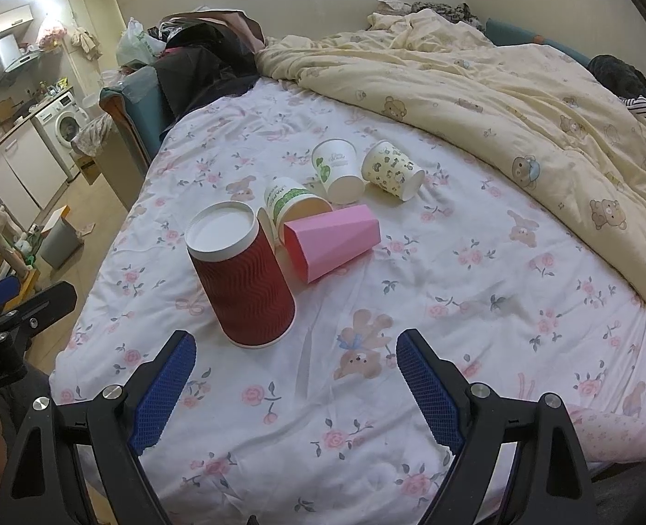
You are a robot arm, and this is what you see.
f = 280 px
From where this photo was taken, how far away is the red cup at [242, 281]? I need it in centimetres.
It's about 21.3 centimetres away.
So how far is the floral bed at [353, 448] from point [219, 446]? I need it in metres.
That's roughly 0.113 metres.
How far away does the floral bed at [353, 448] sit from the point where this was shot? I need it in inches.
About 7.5 inches from the camera.
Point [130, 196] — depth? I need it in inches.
Roughly 35.4 inches.
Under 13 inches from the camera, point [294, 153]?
No
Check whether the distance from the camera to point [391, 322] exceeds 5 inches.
Yes
